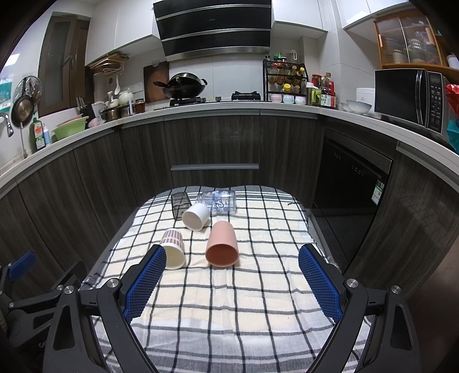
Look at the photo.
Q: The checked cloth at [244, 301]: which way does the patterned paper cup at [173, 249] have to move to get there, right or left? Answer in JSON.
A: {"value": "right"}
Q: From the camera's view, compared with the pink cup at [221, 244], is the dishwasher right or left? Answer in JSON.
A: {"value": "right"}
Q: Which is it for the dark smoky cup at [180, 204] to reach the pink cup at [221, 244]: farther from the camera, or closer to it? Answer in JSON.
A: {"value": "closer"}
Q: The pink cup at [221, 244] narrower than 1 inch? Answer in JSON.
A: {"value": false}
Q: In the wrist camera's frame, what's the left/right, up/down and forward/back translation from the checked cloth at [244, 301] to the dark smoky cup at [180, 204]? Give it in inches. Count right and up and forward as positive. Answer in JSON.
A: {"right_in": -7.4, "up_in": 7.3, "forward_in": 8.9}
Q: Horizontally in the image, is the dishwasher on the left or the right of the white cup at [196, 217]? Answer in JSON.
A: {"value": "right"}
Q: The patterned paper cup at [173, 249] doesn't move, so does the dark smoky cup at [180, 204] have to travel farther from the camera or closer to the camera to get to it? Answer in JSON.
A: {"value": "closer"}
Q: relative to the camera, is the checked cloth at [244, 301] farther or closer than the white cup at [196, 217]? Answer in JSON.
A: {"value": "closer"}
